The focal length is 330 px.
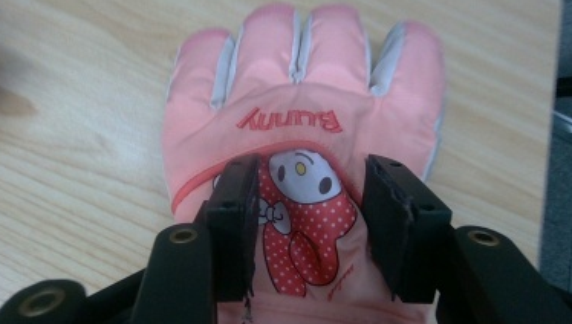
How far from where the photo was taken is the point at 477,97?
182mm

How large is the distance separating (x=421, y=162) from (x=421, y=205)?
0.050 metres

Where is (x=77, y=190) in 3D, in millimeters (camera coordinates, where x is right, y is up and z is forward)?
(-81, -11, 127)

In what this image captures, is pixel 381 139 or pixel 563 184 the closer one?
pixel 381 139

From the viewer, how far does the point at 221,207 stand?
72 mm

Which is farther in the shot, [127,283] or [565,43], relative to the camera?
[565,43]

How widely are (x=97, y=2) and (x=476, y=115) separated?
0.203 meters

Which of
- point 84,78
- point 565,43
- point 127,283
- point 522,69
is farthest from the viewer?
point 565,43

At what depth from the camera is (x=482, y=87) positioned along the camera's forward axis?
18.6cm

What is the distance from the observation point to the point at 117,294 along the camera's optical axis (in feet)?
0.200

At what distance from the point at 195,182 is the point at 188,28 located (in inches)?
4.02

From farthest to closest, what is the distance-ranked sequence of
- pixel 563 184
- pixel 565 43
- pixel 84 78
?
pixel 565 43, pixel 563 184, pixel 84 78

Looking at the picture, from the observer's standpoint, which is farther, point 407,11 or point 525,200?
point 407,11

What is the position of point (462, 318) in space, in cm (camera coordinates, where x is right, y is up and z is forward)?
(3.3, -3.0, 6.3)

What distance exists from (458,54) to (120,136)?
0.185 metres

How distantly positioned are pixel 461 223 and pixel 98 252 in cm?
15.0

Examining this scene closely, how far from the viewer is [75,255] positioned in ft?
0.386

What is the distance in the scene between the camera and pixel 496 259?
0.062 meters

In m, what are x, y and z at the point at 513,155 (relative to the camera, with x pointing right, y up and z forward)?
(0.115, 0.003, 0.170)

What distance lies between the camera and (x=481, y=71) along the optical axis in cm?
19.1

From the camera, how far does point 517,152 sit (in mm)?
172

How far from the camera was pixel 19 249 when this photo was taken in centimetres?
11.5

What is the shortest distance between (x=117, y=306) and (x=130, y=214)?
0.073 meters
